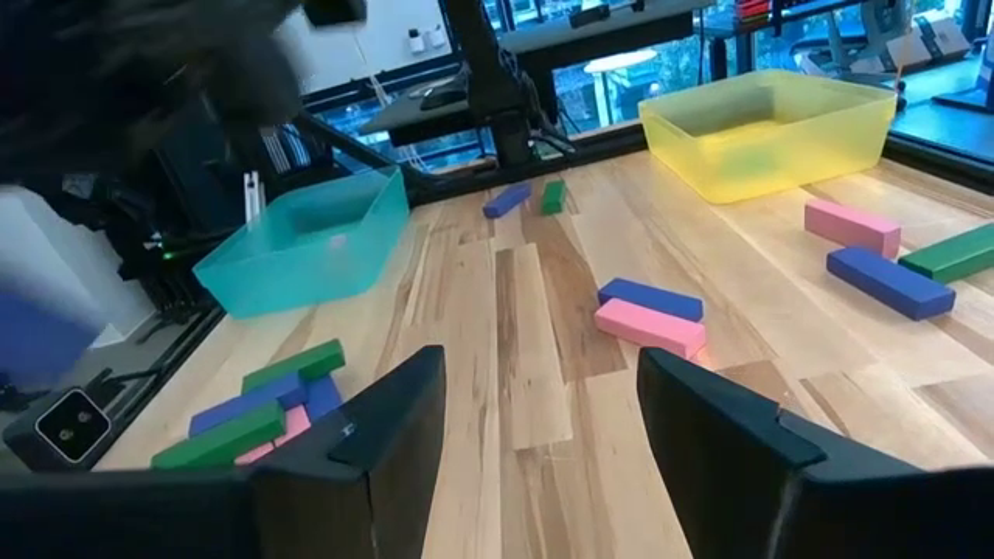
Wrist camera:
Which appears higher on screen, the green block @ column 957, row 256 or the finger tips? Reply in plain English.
In the picture, the green block @ column 957, row 256 appears higher than the finger tips.

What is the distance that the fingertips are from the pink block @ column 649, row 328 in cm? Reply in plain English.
24 centimeters, roughly.

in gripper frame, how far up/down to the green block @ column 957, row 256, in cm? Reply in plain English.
It's 4 centimeters down in the gripper's frame.

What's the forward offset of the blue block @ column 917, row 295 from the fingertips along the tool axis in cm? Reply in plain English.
Around 18 centimeters to go.

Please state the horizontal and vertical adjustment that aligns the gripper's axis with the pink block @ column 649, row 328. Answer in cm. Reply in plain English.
The sideways and vertical offset from the gripper's axis to the pink block @ column 649, row 328 is 8 centimeters to the right and 9 centimeters down.

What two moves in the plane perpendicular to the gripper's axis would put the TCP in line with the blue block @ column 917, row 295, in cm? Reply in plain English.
You'd move 24 centimeters to the right and 6 centimeters down.

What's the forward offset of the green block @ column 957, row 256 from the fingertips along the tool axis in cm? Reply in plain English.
Close to 21 centimeters.

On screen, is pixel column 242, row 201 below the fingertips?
No.

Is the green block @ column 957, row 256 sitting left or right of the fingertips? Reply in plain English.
Going by the photo, right.

